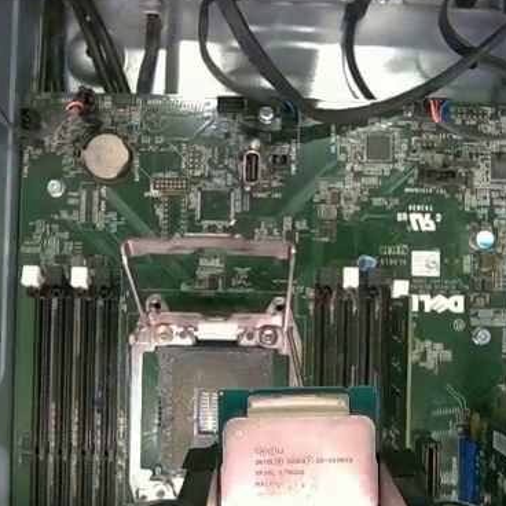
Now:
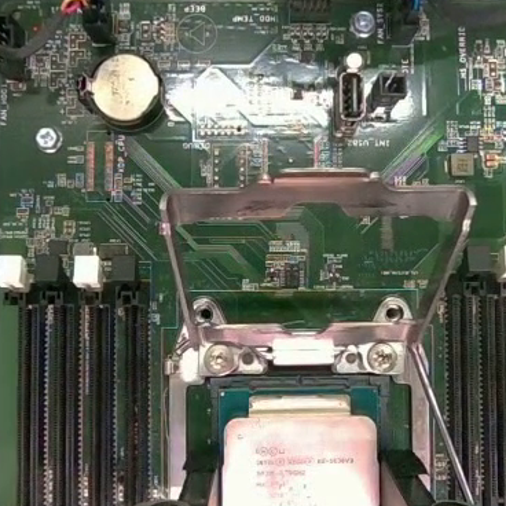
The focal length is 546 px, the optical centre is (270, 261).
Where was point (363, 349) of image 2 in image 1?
[257, 331]
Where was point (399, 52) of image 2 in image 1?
[290, 134]
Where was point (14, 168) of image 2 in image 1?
[32, 206]
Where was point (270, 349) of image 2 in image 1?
[196, 329]
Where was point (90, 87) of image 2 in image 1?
[83, 155]
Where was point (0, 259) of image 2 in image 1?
[24, 268]
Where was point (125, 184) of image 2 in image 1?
[105, 219]
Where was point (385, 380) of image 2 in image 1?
[271, 351]
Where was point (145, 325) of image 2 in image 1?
[116, 311]
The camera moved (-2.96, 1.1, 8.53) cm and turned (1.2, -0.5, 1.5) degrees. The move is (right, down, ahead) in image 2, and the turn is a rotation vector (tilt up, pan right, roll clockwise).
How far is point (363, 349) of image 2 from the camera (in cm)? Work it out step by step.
Match in image 1: (257, 331)
Lens distortion: small
With the camera's turn undone = (257, 331) rotated by (-1.2, 0.5, -1.5) degrees = (264, 343)
Parallax in x = 264 - 363 = -99 px
Pixels from centre = 264 - 270 = -6 px
Depth = (focal length * move right - pixels from centre * move ahead) / parallax = (546 * (-2.96) - (-6) * 8.53) / (-99) = (-1616.16 - (-51.18)) / (-99) = -1564.98 / (-99) = 15.8 cm
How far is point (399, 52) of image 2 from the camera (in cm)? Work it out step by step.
Match in image 1: (290, 134)
Lens distortion: small
With the camera's turn undone = (290, 134) rotated by (-1.2, 0.5, -1.5) degrees = (292, 145)
Parallax in x = 292 - 399 = -107 px
Pixels from centre = 292 - 270 = 22 px
Depth = (focal length * move right - pixels from centre * move ahead) / parallax = (546 * (-2.96) - 22 * 8.53) / (-107) = (-1616.16 - 187.66) / (-107) = -1803.82 / (-107) = 16.9 cm
